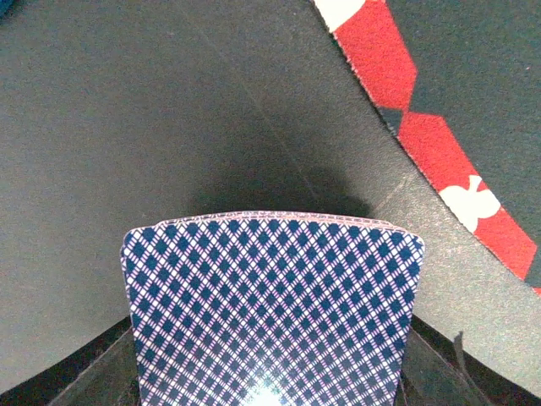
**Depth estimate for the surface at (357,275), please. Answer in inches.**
2.9 inches

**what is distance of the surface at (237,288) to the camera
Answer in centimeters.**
7.3 centimeters

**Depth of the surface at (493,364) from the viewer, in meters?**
0.102 meters

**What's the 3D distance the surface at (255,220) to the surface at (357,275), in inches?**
1.0 inches

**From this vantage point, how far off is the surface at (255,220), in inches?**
2.7 inches

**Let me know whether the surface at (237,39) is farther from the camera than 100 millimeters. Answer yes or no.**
no

